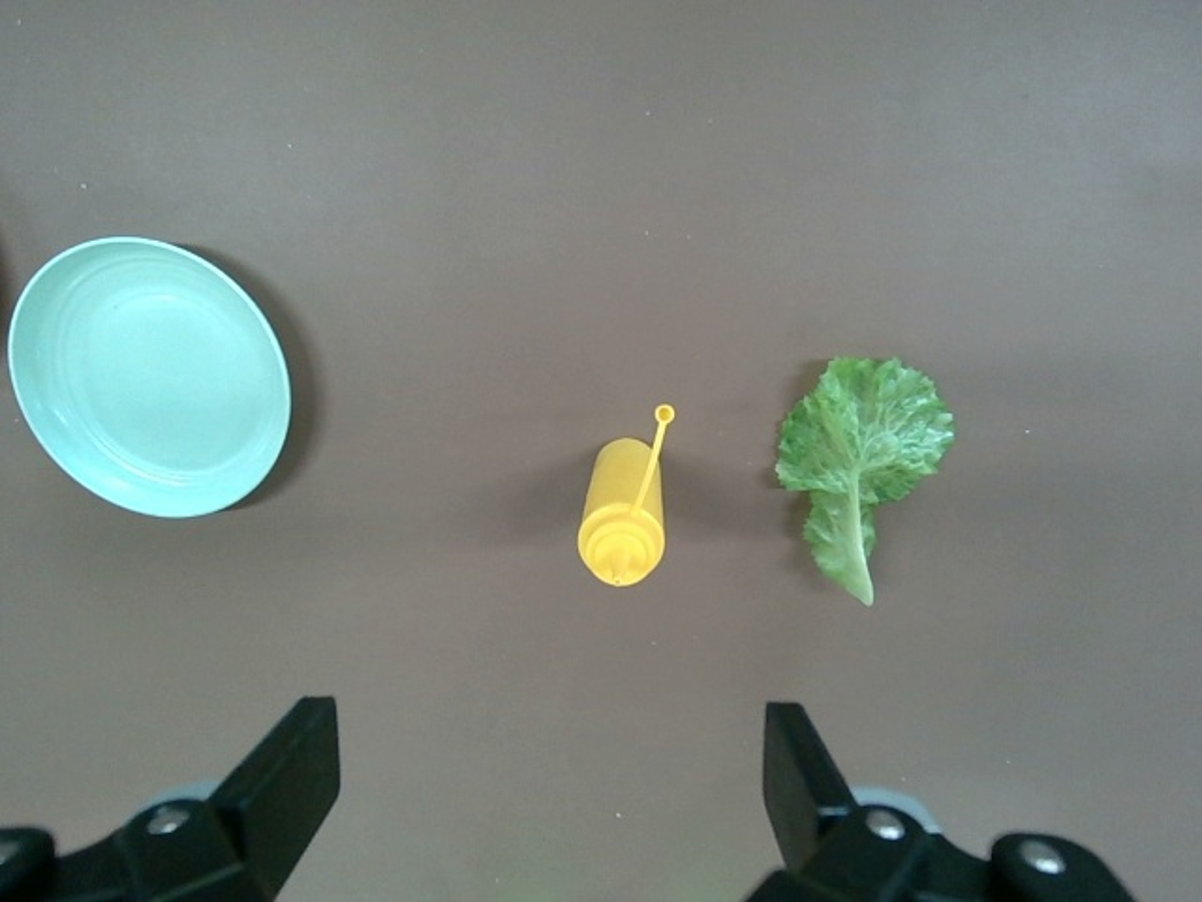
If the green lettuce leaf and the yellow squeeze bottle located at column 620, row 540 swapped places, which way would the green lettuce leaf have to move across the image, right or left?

left

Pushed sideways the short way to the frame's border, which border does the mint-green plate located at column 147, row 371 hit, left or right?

left

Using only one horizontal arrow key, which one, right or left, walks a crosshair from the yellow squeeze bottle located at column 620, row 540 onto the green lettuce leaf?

right

